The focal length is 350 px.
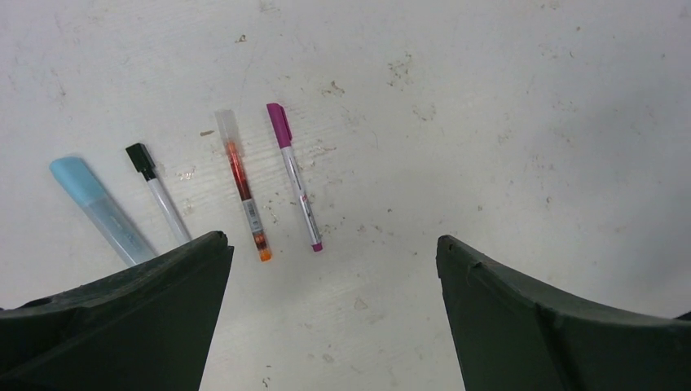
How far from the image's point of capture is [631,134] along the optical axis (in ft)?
1.246

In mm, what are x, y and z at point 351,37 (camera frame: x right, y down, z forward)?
(8, -156, 337)

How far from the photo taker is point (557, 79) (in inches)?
14.44

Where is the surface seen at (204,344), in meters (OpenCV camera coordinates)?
(-0.049, 0.051, 0.124)

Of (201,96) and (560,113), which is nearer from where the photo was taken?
(201,96)

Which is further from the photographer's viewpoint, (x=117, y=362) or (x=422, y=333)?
(x=422, y=333)

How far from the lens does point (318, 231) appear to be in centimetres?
33.0

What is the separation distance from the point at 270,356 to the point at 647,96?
481mm

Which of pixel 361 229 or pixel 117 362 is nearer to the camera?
pixel 117 362

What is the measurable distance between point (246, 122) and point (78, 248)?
184 millimetres

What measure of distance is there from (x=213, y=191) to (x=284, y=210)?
0.221 ft

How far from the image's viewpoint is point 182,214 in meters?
0.318

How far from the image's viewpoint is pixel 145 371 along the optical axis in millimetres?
88

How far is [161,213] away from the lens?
0.315 meters

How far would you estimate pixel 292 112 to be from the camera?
330 mm

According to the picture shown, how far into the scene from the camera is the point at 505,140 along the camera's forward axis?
360 mm

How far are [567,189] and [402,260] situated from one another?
0.637 feet

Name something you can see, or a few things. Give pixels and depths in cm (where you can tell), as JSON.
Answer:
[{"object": "black cap", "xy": [140, 158], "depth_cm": 30.3}, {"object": "magenta cap", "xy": [279, 125], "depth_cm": 32.0}, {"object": "clear cap", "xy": [228, 127]}, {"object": "thick light-blue pen", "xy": [92, 199], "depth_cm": 29.2}]
